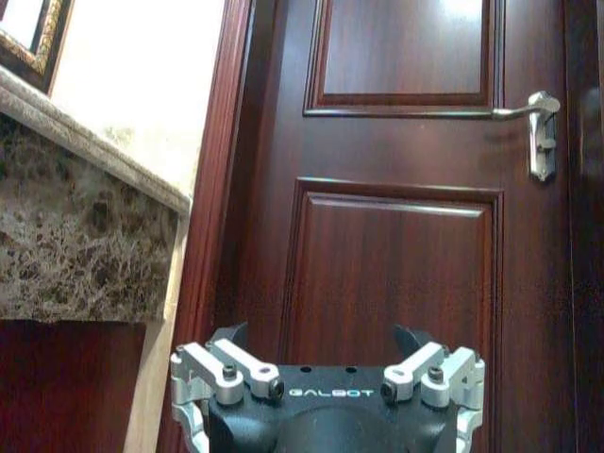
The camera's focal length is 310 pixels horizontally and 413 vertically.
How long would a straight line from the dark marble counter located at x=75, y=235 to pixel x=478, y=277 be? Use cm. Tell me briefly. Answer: I'd say 70.1 centimetres.
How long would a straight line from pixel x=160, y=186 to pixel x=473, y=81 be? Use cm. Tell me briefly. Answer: I'd say 67.2 centimetres.
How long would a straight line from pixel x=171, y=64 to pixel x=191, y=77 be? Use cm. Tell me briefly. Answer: I'd say 6.7 centimetres.
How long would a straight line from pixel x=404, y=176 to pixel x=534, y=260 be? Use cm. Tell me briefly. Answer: I'd say 27.5 centimetres.
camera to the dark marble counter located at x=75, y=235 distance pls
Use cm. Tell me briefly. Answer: 44.4 centimetres or so.
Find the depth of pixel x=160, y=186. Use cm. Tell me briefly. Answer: I'd estimate 56.4 centimetres.
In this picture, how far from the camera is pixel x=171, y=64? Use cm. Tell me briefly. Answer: Depth: 75.0 centimetres.
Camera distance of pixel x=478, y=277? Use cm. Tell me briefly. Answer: Maybe 61.3 centimetres.
